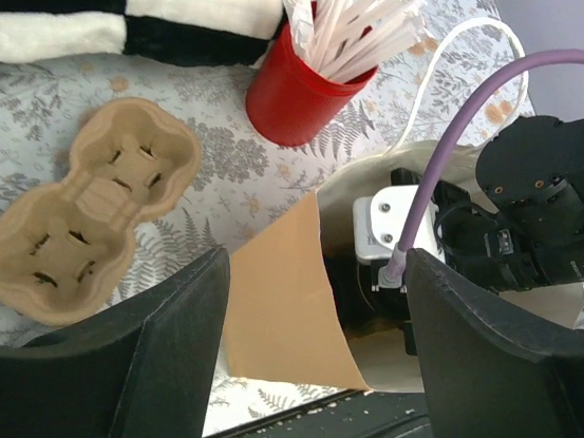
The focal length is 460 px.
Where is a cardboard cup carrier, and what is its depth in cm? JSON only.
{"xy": [55, 250], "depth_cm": 40.6}
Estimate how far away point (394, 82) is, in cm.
69.9
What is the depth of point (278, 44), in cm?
46.8
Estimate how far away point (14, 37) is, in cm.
37.7
